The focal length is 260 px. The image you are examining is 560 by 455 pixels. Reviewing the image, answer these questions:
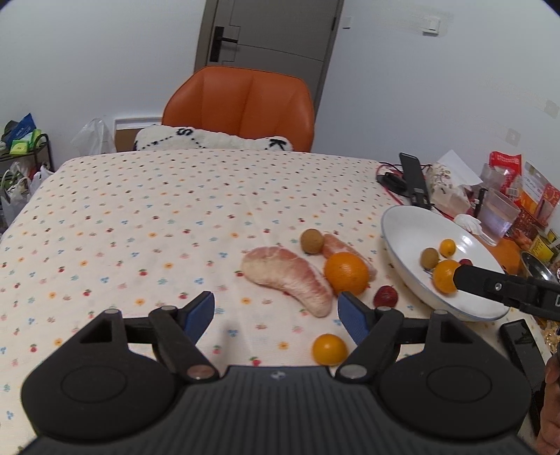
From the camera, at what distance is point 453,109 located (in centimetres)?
77.8

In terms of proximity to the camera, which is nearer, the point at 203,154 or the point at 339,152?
the point at 203,154

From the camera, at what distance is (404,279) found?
23.7 cm

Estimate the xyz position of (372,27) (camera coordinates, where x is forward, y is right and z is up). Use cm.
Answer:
(106.9, 54.3, 118.6)

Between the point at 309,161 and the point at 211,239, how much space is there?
0.32 m

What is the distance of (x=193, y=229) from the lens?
0.27m

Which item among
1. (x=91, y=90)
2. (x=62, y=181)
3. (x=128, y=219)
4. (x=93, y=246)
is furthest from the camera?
(x=91, y=90)

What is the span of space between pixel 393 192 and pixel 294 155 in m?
0.21

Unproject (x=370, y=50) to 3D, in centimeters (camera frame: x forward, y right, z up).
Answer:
(113.8, 52.8, 103.4)

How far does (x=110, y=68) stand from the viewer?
3.533ft

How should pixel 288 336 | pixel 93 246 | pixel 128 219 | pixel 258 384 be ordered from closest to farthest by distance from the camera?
pixel 258 384, pixel 288 336, pixel 93 246, pixel 128 219

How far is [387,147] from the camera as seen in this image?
3.855ft

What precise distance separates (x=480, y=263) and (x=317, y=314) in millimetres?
273

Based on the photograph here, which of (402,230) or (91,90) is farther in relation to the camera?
(91,90)

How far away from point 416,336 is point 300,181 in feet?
1.18

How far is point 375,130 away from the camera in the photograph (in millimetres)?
1233

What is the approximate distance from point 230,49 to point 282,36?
35.3 cm

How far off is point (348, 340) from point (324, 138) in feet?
5.53

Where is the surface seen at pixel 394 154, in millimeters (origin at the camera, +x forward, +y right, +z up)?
(1129, 567, 381)

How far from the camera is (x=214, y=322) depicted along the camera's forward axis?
0.19m

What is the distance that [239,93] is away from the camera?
74.2 centimetres

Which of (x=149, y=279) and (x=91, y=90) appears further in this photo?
(x=91, y=90)

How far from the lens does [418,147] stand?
99.5 cm
